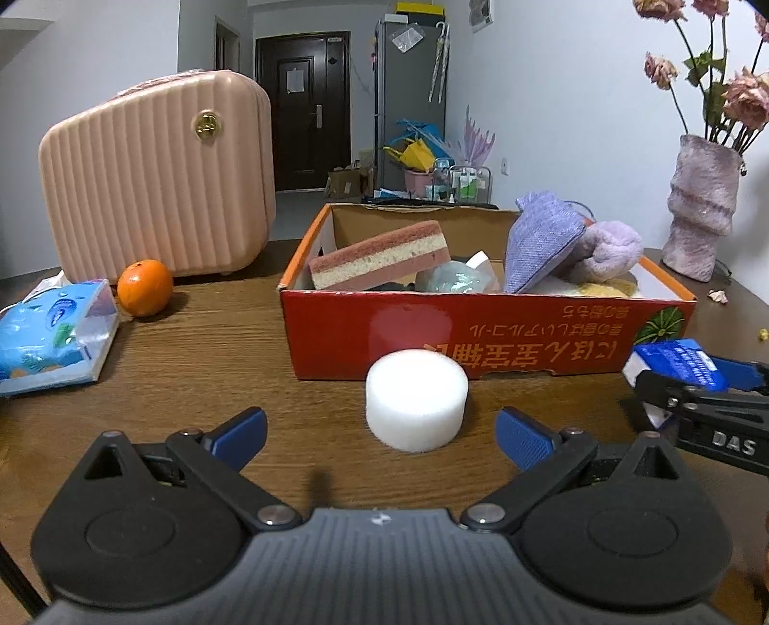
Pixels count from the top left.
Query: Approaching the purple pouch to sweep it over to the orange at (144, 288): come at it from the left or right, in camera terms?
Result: right
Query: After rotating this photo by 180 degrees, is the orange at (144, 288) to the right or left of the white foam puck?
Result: right
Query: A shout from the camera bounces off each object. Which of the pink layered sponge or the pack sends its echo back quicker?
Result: the pack
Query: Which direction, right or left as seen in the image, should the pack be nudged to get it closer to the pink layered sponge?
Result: left
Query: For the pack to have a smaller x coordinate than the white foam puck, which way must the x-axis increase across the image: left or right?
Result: left
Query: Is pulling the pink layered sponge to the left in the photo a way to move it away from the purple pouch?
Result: yes
